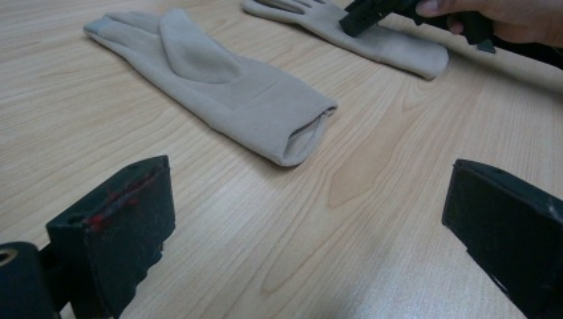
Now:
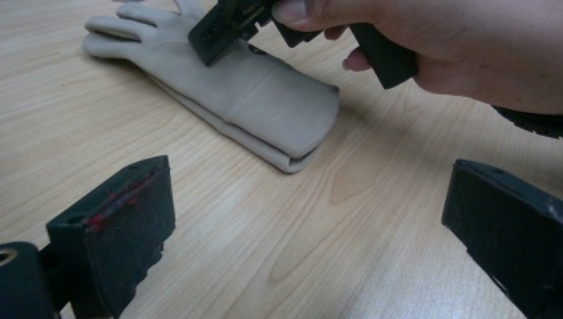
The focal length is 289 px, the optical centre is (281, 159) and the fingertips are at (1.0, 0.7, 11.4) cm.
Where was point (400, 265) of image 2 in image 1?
[400, 274]
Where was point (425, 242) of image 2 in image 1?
[427, 249]
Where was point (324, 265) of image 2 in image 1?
[321, 274]
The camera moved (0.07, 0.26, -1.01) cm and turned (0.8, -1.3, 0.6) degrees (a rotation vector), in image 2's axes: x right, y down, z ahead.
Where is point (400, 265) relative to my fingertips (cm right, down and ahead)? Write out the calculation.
In image 1: (400, 274)
Lens distortion: small
Corrected for the turn = (400, 274) rotated by (-0.8, 1.3, -0.6) degrees = (410, 279)
Disparity in y = 279 - 265 = 14 px
Pixels from centre = 279 - 159 = 120 px
Depth = (focal length * move down - pixels from centre * move ahead) / disparity = (289 * 0.26 - 120 * (-1.01)) / 14 = (75.14 - (-121.2)) / 14 = 196.34 / 14 = 14.0 cm
Right of the camera = (x - centre x) * depth / focal length = (400 - 281) * 14.0 / 289 = 5.8 cm
Down from the camera = (y - centre y) * depth / focal length = (265 - 159) * 14.0 / 289 = 5.1 cm
From the fingertips = (right, down, depth) - fingertips = (5.8, 5.1, 14.0) - (1.0, 0.7, 11.4) = (4.8, 4.4, 2.6) cm
Between the fingers? no
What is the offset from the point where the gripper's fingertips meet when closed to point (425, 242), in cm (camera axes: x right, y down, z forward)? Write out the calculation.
In image 1: (427, 249)
Lens distortion: small
Corrected for the turn = (427, 249) rotated by (-0.8, 1.3, -0.6) degrees = (437, 253)
Disparity in x = 437 - 425 = 12 px
Pixels from centre = 437 - 281 = 156 px
Depth = (focal length * move right - pixels from centre * move ahead) / disparity = (289 * 0.07 - 156 * (-1.01)) / 12 = (20.23 - (-157.56)) / 12 = 177.79 / 12 = 14.8 cm
Right of the camera = (x - centre x) * depth / focal length = (425 - 281) * 14.8 / 289 = 7.4 cm
Down from the camera = (y - centre y) * depth / focal length = (242 - 159) * 14.8 / 289 = 4.3 cm
From the fingertips = (right, down, depth) - fingertips = (7.4, 4.3, 14.8) - (1.0, 0.7, 11.4) = (6.4, 3.6, 3.4) cm
Between the fingers? no
